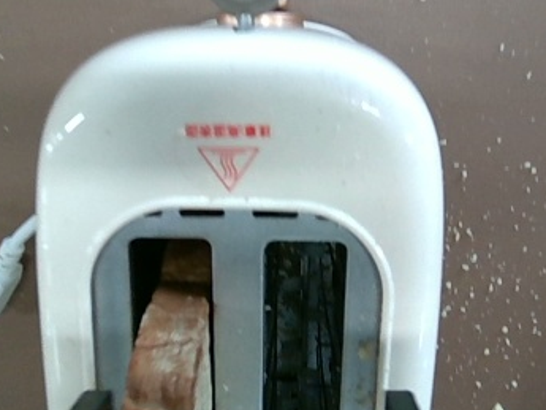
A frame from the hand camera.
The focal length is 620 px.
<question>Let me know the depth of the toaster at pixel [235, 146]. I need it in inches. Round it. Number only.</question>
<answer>7</answer>
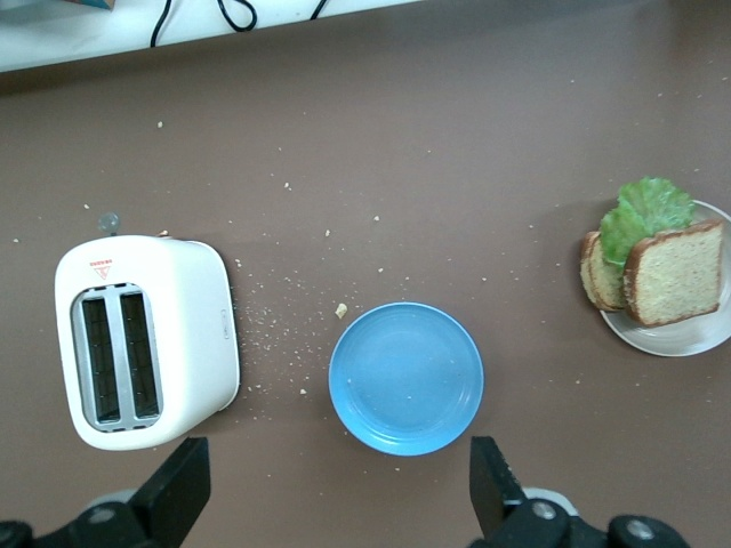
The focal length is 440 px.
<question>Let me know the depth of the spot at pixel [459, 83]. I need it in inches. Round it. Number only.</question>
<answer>23</answer>
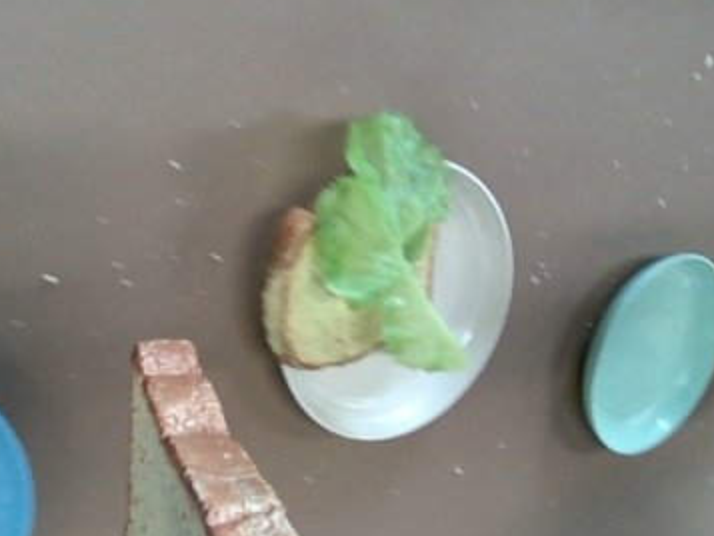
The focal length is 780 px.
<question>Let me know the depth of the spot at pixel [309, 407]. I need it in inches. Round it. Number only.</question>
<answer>20</answer>
